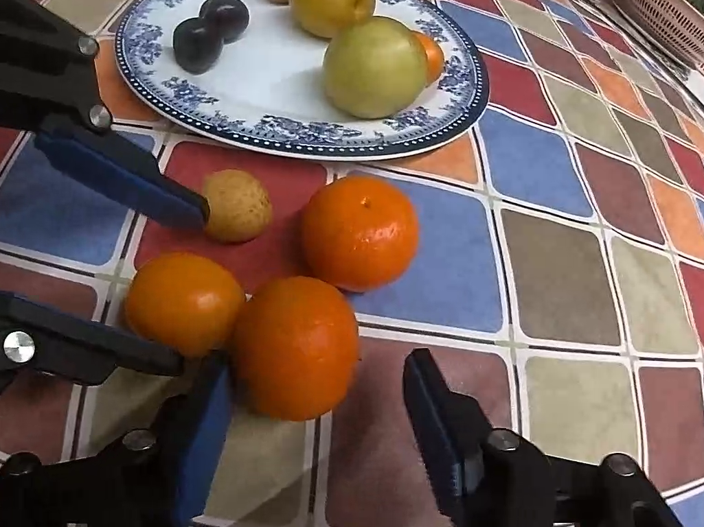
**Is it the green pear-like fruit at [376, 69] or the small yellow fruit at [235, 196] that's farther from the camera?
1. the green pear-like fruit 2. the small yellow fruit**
1.

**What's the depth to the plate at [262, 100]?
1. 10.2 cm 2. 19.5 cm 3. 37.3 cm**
2.

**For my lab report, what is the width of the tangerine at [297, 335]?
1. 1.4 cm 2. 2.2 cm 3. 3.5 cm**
3.

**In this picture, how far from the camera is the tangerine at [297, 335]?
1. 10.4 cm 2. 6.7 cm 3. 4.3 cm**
1.

